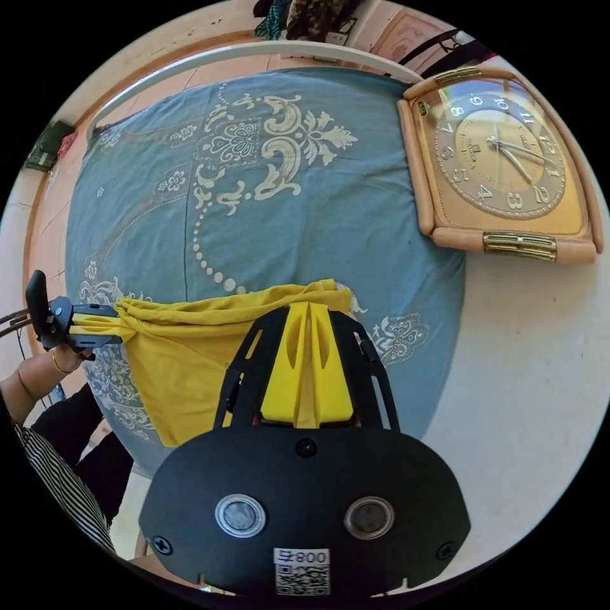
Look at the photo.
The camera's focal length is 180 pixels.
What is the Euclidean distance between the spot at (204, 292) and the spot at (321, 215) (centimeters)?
About 23.2 cm
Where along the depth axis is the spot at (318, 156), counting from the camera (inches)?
About 9.6 in
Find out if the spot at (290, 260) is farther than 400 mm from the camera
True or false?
False
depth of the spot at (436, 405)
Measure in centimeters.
About 39.8 cm
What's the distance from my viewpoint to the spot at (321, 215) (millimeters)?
About 269 mm
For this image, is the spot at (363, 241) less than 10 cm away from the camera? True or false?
False
